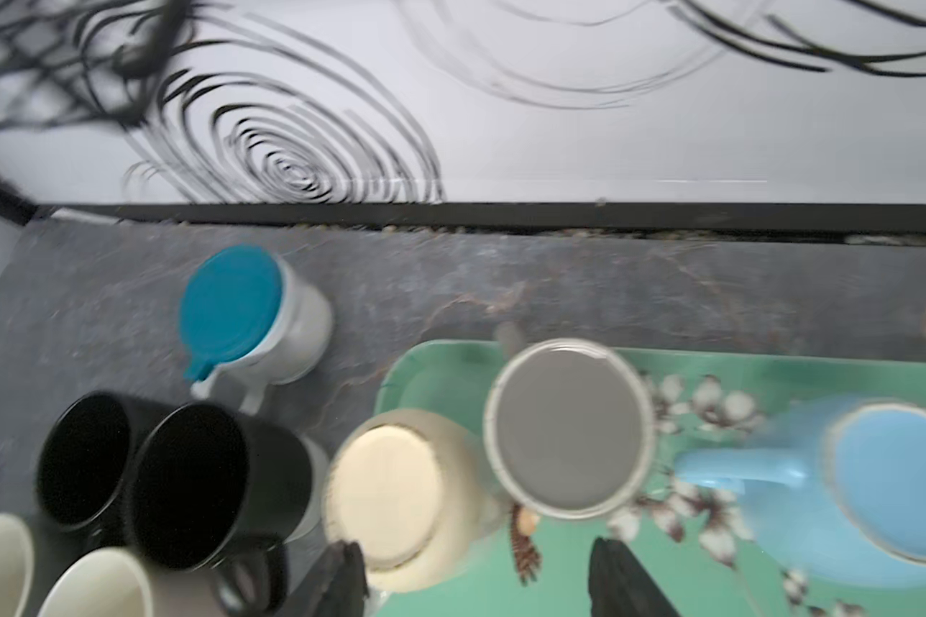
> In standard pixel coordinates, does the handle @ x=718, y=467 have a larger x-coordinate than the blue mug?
no
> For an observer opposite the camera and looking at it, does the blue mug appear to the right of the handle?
no
